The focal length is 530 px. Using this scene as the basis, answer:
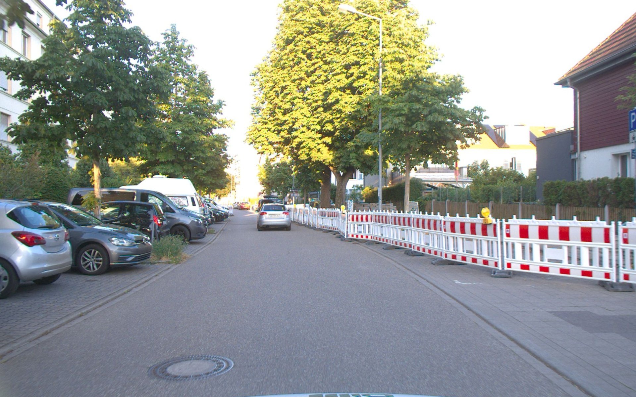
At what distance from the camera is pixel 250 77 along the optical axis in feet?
123

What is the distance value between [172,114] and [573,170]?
61.0 ft

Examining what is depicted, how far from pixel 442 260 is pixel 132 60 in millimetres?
9612

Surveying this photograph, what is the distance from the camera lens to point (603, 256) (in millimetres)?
12027

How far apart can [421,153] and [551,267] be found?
11148 millimetres

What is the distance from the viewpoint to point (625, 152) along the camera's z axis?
19.1 metres

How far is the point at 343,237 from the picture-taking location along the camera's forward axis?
70.4ft

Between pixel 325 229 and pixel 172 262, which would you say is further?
pixel 325 229

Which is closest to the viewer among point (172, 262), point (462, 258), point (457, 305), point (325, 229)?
point (457, 305)

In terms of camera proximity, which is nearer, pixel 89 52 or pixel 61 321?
pixel 61 321

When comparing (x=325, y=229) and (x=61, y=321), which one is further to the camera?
(x=325, y=229)

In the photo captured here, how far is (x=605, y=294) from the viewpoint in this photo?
8.31 m

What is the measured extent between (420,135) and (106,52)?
12.9 m

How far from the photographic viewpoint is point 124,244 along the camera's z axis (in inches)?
435

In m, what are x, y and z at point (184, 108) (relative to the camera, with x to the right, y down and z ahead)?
(-6.84, -4.10, 26.37)

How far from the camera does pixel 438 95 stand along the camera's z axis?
65.7ft

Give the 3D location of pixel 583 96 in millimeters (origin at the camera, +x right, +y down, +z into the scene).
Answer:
(10392, -3771, 21319)

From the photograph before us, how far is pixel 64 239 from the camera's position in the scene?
9197 millimetres

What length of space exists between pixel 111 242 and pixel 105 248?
0.17 metres

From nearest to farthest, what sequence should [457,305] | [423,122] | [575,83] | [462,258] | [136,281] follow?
[457,305], [136,281], [462,258], [423,122], [575,83]

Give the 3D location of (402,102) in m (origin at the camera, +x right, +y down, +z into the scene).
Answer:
(2.82, -3.16, 19.04)

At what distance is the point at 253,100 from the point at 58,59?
2652 centimetres

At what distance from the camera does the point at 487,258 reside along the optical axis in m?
11.2
